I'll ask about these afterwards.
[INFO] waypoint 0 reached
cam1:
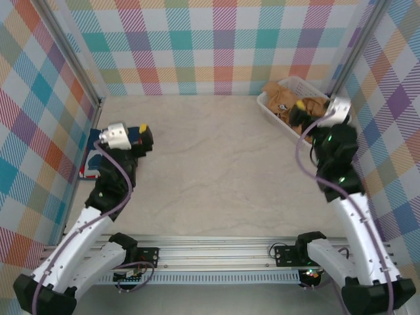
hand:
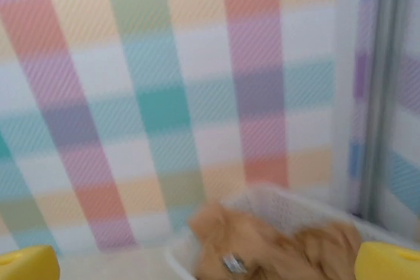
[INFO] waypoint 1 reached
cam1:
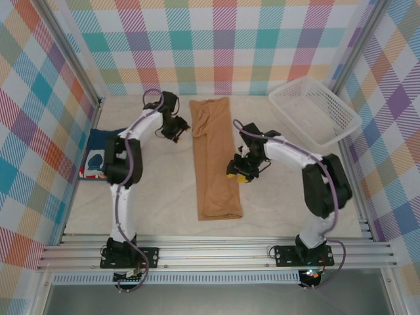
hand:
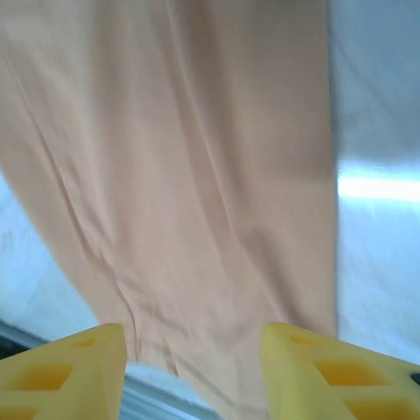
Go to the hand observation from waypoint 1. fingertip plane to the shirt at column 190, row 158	6.8 cm.
